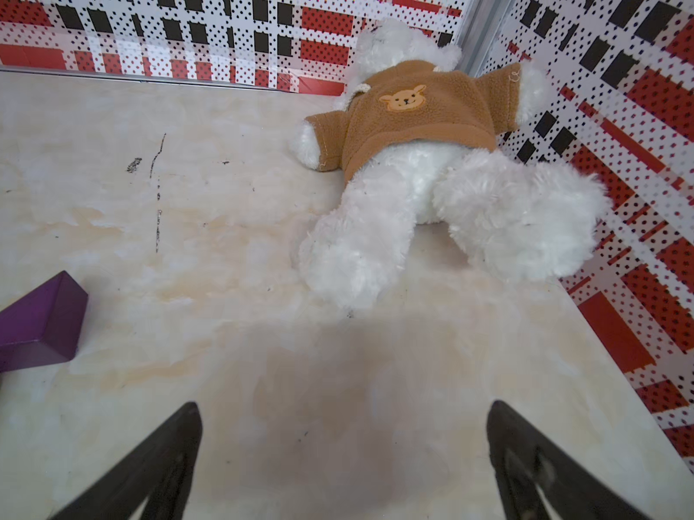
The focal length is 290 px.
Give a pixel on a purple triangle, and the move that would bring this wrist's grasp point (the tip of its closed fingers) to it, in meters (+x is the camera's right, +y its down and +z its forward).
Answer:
(23, 327), offset (-0.162, -0.018, 0.047)

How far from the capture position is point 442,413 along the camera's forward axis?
192 millimetres

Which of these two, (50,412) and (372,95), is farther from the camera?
(372,95)

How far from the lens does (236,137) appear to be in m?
0.317

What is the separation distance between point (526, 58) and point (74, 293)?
0.482 m

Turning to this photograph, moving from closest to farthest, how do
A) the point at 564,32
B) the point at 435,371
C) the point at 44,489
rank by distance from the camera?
the point at 44,489
the point at 435,371
the point at 564,32

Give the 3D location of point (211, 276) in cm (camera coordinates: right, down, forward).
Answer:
(-10.1, 1.1, 21.4)

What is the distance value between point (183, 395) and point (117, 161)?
8.60 inches

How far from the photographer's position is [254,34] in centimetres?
38.2

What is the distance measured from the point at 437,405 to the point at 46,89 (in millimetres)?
475

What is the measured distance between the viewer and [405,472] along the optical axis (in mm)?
169

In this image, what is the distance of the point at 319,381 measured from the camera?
0.187 m

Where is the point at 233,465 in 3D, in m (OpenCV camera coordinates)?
(-0.060, 0.101, 0.153)

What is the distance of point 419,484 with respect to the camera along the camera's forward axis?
167mm

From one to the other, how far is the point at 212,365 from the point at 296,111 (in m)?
0.310

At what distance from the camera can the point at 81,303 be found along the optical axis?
17.7cm

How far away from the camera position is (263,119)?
34.8 cm

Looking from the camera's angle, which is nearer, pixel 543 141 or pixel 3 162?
pixel 3 162
